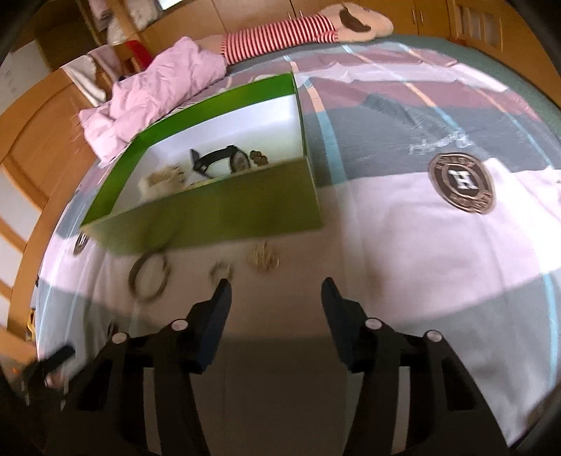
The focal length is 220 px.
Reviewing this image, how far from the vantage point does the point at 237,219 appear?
0.164m

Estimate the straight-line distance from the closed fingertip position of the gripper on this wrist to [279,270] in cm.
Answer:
3.5

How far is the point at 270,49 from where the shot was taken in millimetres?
715

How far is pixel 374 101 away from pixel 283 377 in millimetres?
330

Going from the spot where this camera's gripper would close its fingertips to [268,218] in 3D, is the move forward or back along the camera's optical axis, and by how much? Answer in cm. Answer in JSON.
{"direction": "forward", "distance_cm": 3.3}

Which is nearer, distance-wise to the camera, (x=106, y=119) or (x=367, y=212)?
(x=367, y=212)

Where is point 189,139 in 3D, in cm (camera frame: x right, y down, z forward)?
(-14.3, -14.4, 31.1)

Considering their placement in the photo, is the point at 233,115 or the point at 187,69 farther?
the point at 187,69

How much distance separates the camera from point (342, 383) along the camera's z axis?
0.105m

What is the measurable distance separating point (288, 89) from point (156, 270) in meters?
0.277

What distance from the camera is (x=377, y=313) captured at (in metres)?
0.124

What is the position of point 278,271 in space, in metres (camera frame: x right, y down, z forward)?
(0.001, 0.033, 0.164)

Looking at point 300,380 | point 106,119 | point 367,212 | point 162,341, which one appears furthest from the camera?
point 106,119

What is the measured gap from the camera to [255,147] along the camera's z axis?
26.8cm

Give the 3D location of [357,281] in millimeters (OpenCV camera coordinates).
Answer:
(56, 37, 141)

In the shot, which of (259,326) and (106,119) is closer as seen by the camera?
(259,326)

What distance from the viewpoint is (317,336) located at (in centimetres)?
12.8

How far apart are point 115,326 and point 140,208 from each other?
14.7cm

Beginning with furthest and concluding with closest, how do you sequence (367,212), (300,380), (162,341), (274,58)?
(274,58)
(367,212)
(300,380)
(162,341)

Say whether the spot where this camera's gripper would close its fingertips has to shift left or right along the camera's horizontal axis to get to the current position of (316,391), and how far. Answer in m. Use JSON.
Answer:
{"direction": "right", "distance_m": 0.024}

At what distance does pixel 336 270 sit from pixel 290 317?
0.155 feet

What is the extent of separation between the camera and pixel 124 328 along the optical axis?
0.171m

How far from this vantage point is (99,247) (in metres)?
0.255

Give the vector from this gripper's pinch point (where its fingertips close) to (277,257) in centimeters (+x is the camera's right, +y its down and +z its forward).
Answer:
(-0.1, -1.3, 4.2)

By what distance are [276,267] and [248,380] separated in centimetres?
8.9

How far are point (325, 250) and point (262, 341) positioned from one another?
0.082m

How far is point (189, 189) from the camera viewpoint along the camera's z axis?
13.5 centimetres
